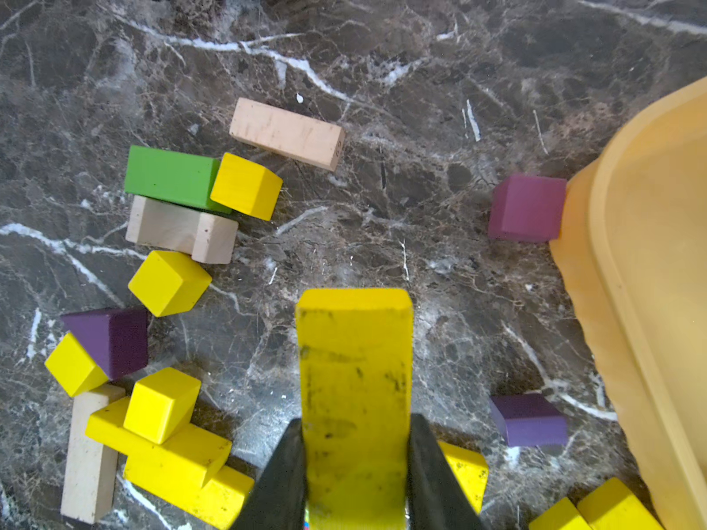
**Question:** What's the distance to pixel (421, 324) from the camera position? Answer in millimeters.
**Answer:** 198 millimeters

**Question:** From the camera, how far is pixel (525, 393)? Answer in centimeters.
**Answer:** 18.9 centimeters

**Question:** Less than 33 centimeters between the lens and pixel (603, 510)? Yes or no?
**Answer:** Yes

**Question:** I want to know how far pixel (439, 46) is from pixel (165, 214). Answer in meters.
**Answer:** 0.213 meters

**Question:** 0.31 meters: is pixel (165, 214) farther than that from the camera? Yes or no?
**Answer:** No

